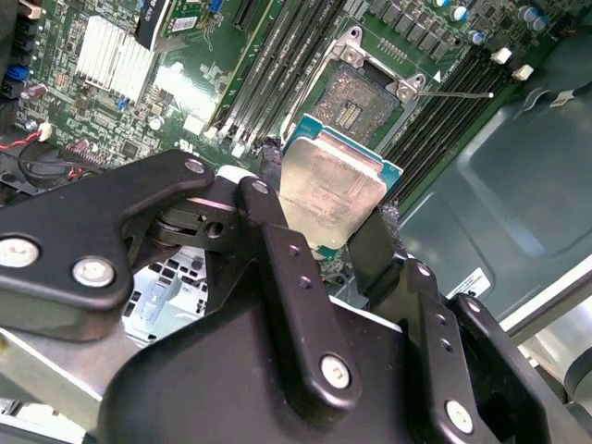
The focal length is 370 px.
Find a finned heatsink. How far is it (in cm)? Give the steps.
Location: (114, 64)
Endpoints: (102, 88), (125, 32)
Apparent size = sqrt((125 - 102)**2 + (88 - 32)**2) = 61 px
Actual size ~ 4.3 cm
Depth = focal length * actual size / apparent size = 370 * 4.3 / 61 = 26.1 cm
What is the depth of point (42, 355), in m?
0.055
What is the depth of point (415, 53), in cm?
24.7
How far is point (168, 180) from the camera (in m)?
0.092
